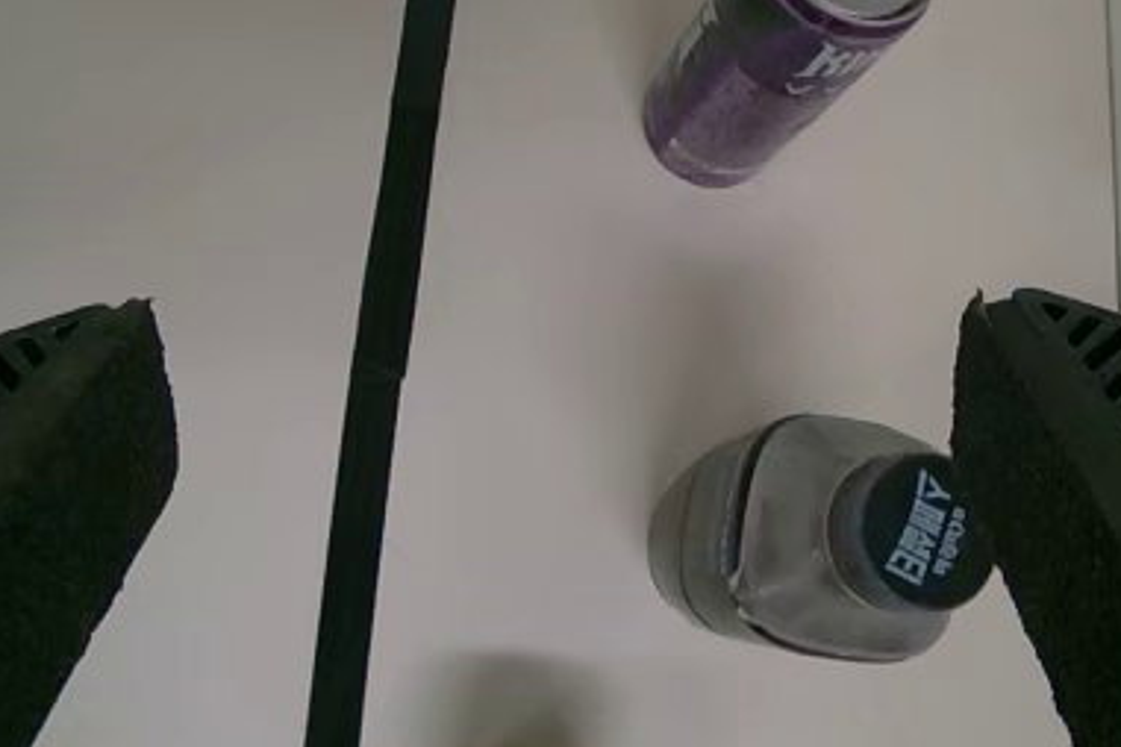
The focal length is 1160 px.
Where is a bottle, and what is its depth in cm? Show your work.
Pixel: (825, 536)
Endpoints: (807, 654), (837, 417)
Span in pixels = √((837 − 807)² + (654 − 417)²) = 239 px
True span ≈ 6.5 cm
Distance from the camera = focal length × true span / span in pixels = 1160 × 6.5 / 239 = 31.5 cm
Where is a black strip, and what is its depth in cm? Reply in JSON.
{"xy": [386, 316], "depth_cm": 42.9}
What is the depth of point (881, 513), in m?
0.284
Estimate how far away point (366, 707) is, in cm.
39.4
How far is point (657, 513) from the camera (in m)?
0.432
